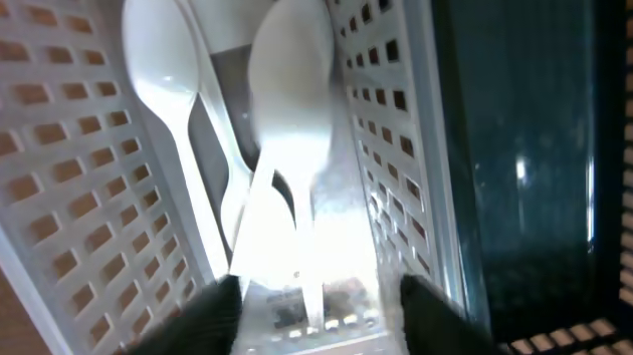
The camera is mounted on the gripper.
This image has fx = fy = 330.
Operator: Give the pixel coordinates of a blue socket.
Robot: no blue socket in this image
